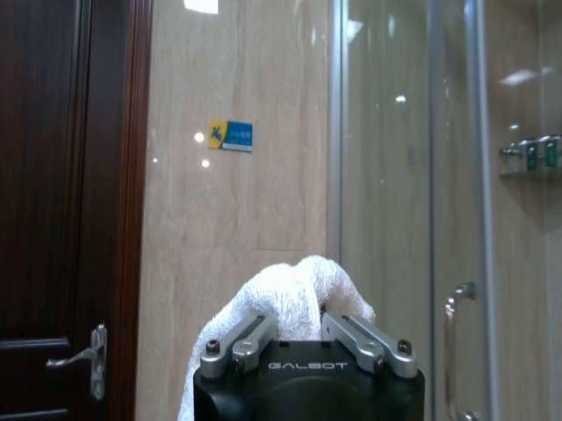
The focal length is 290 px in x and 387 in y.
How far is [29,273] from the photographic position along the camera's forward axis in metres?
0.734

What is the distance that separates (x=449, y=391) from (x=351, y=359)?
1.184 feet

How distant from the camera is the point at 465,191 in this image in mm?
428

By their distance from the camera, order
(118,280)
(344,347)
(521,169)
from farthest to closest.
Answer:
(521,169) → (118,280) → (344,347)

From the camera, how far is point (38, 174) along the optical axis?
29.64 inches

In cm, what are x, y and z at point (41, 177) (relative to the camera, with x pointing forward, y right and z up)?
(75.4, -65.4, 6.9)

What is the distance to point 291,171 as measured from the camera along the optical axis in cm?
80.8

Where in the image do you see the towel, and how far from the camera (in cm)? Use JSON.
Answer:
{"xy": [294, 303], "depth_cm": 16.6}

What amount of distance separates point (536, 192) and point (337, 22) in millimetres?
826

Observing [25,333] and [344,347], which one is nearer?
[344,347]

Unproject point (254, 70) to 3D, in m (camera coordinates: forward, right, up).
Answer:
(0.800, -0.089, 0.298)

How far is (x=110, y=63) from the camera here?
80.8 cm

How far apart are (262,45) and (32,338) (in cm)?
84.4

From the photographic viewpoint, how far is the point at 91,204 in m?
0.777

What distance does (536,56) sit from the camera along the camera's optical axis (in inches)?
41.05

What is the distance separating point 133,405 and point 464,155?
2.598ft

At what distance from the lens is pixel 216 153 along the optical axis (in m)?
0.766

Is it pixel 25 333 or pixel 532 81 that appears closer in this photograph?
pixel 25 333
